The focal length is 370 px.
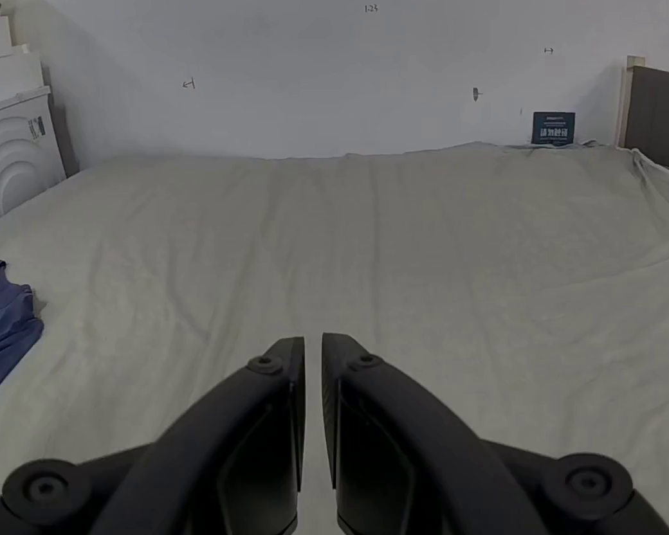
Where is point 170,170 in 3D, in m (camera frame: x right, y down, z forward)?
(-0.529, -0.295, 1.066)

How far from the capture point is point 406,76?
104.0 cm

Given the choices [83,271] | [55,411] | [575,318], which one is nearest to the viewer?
[55,411]

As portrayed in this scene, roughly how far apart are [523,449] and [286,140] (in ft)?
3.675

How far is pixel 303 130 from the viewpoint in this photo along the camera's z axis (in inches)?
45.68

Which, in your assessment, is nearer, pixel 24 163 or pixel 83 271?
pixel 83 271

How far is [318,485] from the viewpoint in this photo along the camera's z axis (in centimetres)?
32.1

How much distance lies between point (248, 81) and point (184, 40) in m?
0.277

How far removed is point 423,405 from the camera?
78 mm

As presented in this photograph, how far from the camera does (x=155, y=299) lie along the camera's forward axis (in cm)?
54.2

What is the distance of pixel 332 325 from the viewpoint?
49.9 cm

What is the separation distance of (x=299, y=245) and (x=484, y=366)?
0.382 m

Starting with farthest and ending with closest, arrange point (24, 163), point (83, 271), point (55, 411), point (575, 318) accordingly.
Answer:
point (24, 163) → point (83, 271) → point (575, 318) → point (55, 411)

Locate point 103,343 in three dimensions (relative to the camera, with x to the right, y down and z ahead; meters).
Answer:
(-0.325, 0.127, 0.461)

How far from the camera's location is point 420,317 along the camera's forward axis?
0.500m

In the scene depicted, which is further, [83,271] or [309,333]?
[83,271]

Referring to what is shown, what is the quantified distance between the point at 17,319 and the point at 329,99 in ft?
3.429

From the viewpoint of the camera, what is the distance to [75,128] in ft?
3.963

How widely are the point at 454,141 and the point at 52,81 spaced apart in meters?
1.638

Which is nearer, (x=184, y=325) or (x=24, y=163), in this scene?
(x=184, y=325)

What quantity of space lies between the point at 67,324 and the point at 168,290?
0.181 metres

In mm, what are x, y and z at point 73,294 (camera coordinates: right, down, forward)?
(-451, 73, 542)

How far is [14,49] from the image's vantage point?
0.832 m
